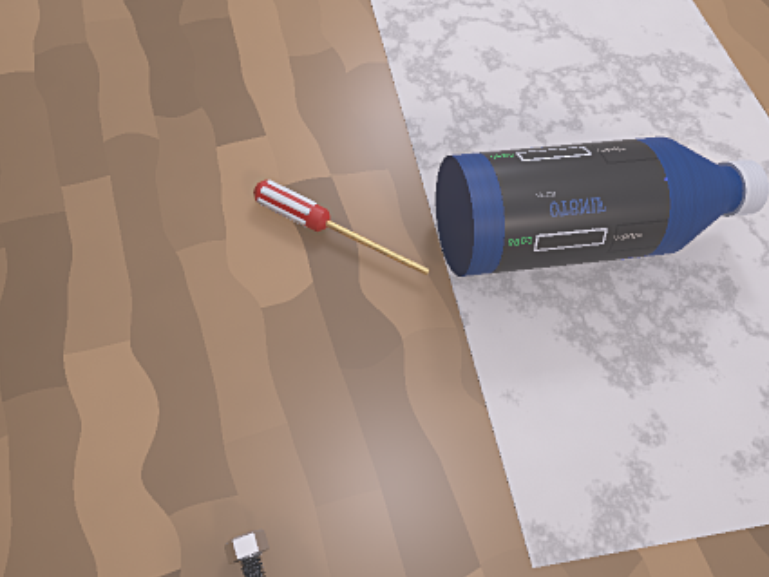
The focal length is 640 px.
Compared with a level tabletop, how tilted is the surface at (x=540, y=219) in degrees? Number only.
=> 41
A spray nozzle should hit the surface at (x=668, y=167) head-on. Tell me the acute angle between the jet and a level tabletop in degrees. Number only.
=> 85
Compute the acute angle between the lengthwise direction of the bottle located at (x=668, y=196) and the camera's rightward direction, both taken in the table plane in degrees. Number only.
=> 10
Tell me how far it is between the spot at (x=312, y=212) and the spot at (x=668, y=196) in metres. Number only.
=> 0.18
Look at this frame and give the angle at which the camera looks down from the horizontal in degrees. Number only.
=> 63
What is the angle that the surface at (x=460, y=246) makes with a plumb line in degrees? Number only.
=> 0
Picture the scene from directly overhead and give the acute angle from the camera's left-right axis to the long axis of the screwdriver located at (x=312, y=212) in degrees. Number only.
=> 26
